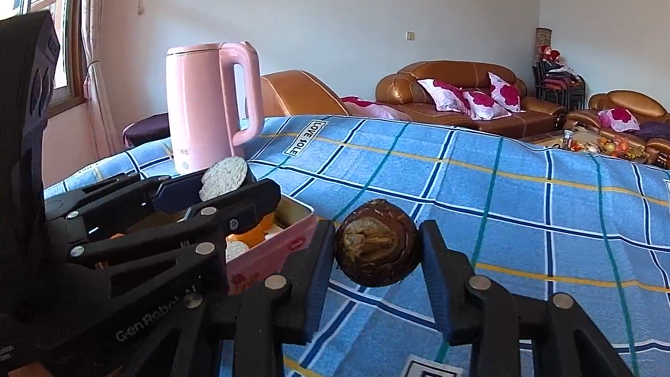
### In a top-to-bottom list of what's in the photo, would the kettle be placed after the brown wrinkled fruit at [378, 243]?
no

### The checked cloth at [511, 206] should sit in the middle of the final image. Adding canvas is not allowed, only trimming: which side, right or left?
left

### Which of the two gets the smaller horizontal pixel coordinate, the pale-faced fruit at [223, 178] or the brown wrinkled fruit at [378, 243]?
the pale-faced fruit

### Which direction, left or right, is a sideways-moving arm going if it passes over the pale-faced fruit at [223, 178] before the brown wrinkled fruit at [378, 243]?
right

